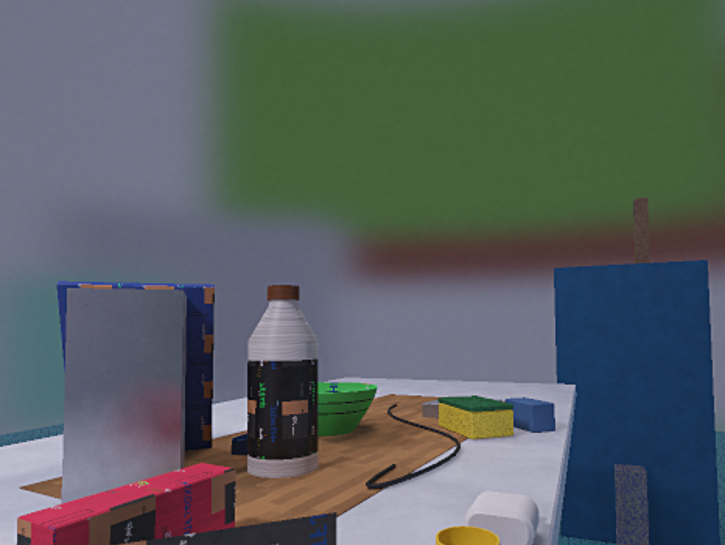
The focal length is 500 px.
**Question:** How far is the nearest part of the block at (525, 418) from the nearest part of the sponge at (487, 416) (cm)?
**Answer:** 3.3

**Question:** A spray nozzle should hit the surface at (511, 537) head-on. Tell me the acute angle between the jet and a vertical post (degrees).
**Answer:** 89

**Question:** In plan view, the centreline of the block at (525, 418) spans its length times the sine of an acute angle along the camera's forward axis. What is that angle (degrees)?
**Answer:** 72

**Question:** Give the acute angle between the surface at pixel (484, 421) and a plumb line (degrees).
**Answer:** 1

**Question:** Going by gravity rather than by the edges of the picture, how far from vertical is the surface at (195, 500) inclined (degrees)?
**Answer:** 0

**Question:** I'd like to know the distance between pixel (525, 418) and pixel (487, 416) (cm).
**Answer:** 7.6

